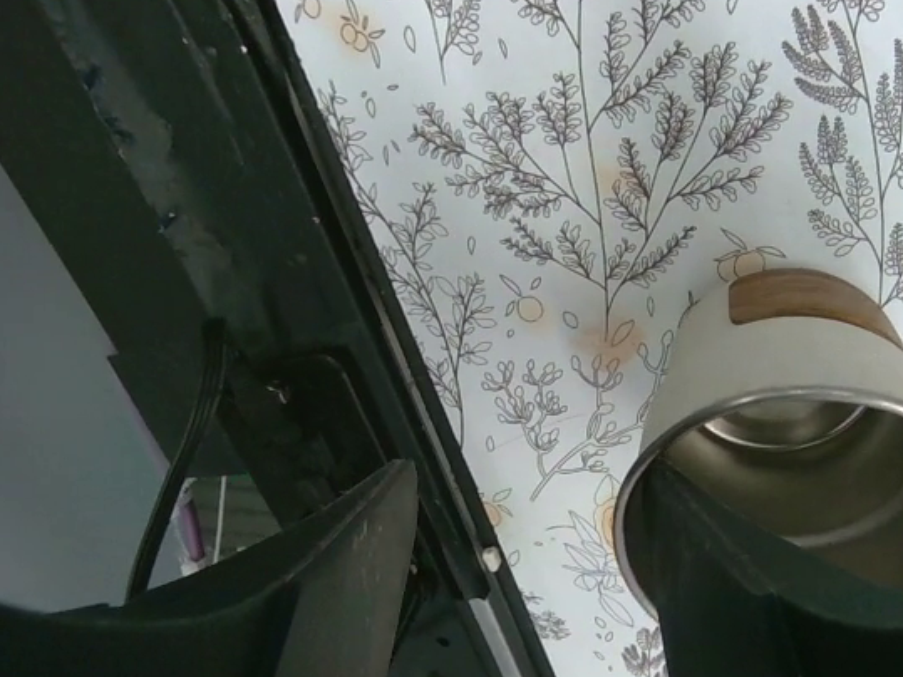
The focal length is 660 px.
Operator: Is the cream-and-tan cup within 50 mm of the gripper's line of approach?
(1) No (2) Yes
Robot: (1) No
Operator: Would a 63 mm advance of the TCP along its approach vector fall short of the cream-and-tan cup?
(1) Yes (2) No
Robot: (2) No
